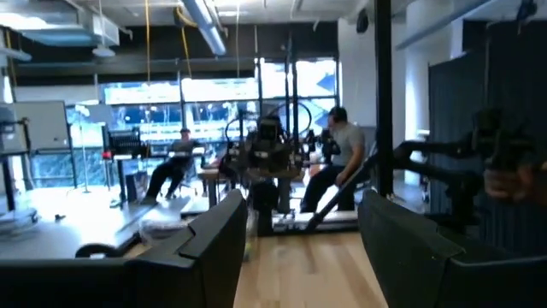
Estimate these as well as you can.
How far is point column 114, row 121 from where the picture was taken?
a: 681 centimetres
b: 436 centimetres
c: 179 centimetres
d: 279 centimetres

b

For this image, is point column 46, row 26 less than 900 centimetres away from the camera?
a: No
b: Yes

b

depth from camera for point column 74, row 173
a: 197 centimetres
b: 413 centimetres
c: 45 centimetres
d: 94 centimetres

b

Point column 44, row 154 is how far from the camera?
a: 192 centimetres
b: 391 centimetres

b

